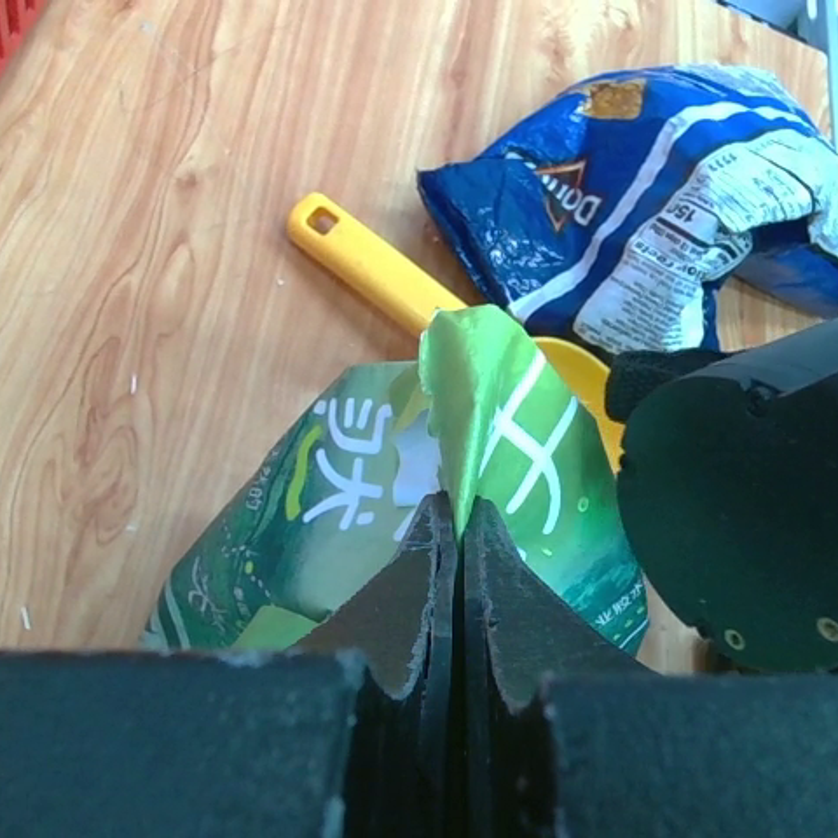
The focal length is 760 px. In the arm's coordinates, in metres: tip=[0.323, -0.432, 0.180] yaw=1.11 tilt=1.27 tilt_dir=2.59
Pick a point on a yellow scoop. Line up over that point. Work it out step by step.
Yellow scoop: at (336, 240)
Where the gripper would land: (458, 514)
Error right in the image ≈ -0.015 m
Error up in the image ≈ 0.151 m
Image right, in the arm's axes = (cos(yaw), sin(yaw)) = (cos(1.11), sin(1.11)) = (0.445, 0.896)
Image up, in the arm's axes = (-sin(yaw), cos(yaw)) = (-0.896, 0.445)
Move = error right × image right + error up × image up = -0.015 × (0.445, 0.896) + 0.151 × (-0.896, 0.445) = (-0.142, 0.054) m
Target = tip + move = (0.323, -0.432) + (-0.142, 0.054) = (0.181, -0.378) m
Length of the move = √((-0.142)² + 0.054²) = 0.152 m
Lined up before moving (within 0.02 m)? 0.152 ≥ 0.02, so no
